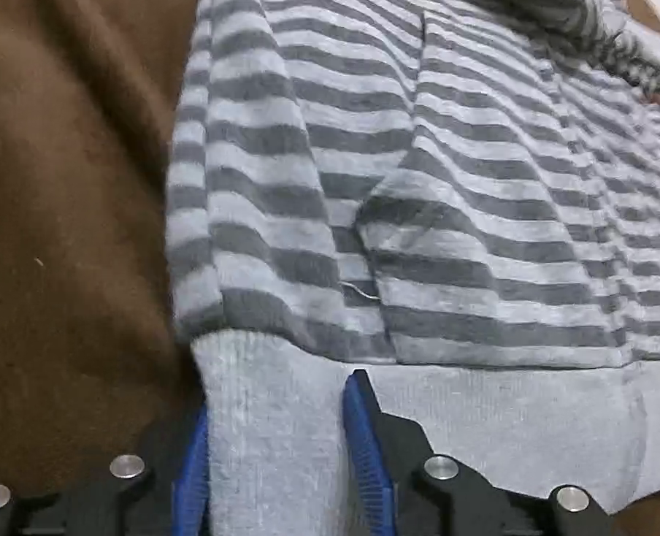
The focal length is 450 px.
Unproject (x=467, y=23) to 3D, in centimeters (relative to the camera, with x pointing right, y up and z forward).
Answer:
(8.7, 14.6, 23.5)

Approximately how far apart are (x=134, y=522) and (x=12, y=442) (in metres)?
0.058

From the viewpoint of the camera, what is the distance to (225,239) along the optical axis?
0.392ft

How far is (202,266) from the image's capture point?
0.115 metres

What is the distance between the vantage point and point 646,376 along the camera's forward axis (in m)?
0.190

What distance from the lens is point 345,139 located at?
157 millimetres

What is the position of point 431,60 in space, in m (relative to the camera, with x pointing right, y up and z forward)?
(0.051, 0.100, 0.200)

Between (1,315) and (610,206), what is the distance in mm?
294

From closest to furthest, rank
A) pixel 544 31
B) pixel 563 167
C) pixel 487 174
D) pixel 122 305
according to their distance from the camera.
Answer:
pixel 122 305 → pixel 487 174 → pixel 563 167 → pixel 544 31

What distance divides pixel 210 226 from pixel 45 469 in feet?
0.269

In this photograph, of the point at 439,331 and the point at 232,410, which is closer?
the point at 232,410

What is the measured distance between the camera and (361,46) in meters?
0.182

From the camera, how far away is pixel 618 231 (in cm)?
22.2

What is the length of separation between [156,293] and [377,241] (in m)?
0.071

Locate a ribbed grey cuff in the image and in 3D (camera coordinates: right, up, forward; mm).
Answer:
(269, 491), at (-14, -56, 103)

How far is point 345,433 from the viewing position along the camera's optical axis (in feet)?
0.392

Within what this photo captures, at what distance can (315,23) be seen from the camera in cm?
17.7

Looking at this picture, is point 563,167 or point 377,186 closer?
point 377,186

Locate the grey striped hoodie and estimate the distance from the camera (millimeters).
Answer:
[460, 170], 176 millimeters
